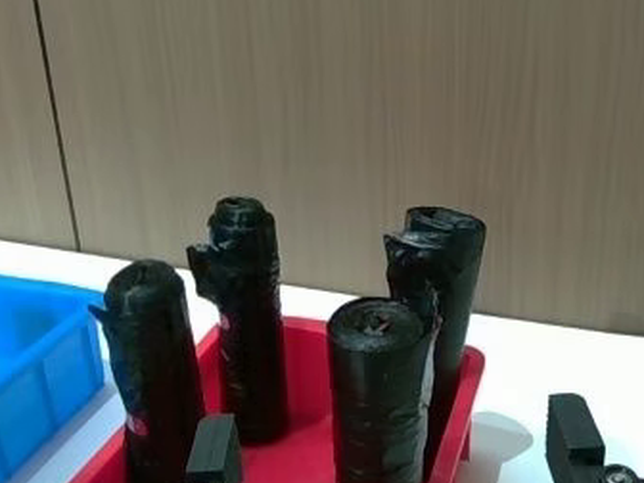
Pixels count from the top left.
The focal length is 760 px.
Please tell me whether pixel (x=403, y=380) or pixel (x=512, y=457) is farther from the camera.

pixel (x=512, y=457)

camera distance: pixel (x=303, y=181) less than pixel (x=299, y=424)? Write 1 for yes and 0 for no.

0

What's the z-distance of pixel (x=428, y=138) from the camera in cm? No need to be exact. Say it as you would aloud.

sixty centimetres

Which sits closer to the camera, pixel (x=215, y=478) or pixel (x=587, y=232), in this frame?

pixel (x=215, y=478)

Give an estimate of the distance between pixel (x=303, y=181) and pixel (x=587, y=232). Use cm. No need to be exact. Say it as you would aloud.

twenty-four centimetres

